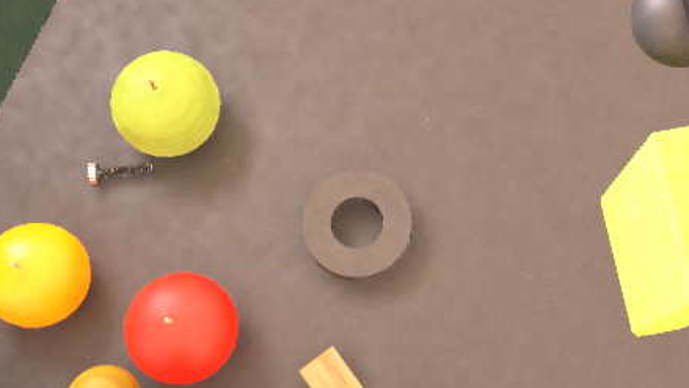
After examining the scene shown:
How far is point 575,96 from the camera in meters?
0.66

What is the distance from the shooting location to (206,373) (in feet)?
1.95

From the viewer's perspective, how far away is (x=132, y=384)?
0.60 m

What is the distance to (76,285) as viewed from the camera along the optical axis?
607mm

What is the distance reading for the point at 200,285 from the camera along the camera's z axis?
593mm

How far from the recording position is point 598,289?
627 mm

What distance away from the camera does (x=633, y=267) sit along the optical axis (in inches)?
16.88
